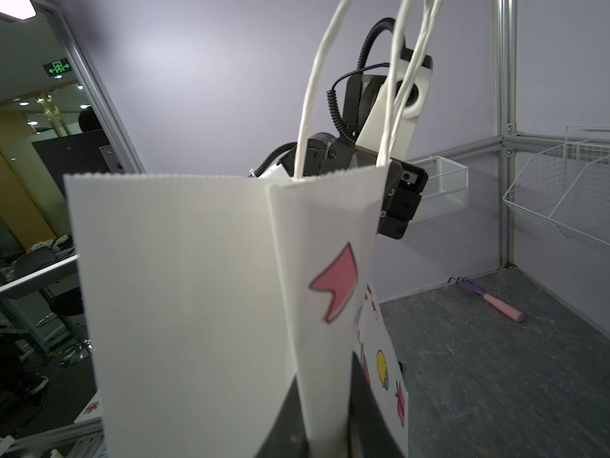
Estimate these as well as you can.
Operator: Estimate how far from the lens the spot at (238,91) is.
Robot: 0.677 metres
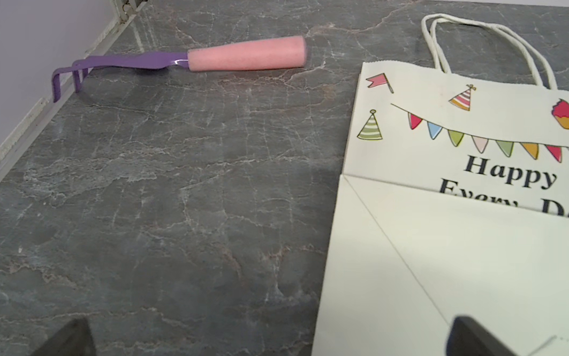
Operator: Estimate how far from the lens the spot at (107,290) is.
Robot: 0.204 metres
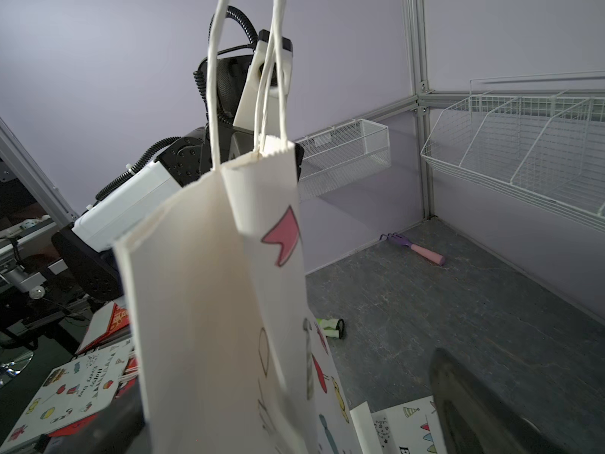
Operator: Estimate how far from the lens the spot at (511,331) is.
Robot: 0.526 metres
